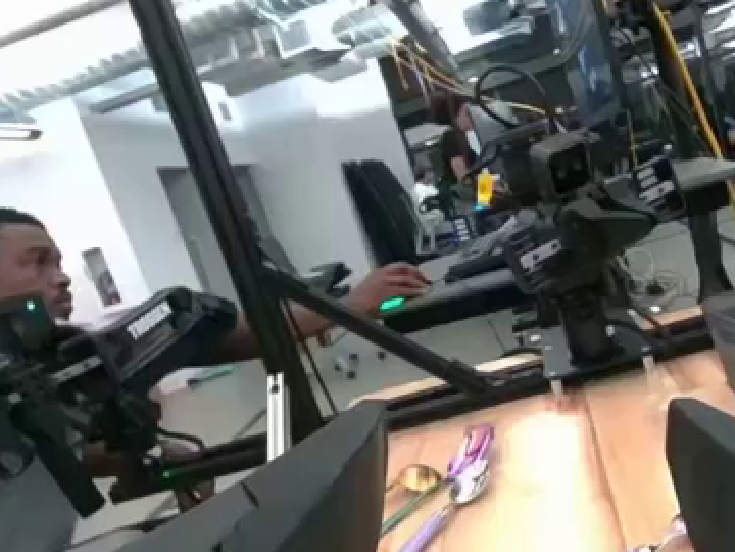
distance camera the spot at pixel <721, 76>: 486.9 centimeters.
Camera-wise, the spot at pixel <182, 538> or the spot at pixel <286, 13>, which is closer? The spot at pixel <182, 538>.
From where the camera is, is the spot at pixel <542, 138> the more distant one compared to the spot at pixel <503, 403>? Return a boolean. False
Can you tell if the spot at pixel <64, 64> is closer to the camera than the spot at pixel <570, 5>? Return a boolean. False
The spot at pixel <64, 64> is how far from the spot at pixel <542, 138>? 484.0 centimeters.
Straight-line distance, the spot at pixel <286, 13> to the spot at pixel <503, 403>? 485.7 centimeters.
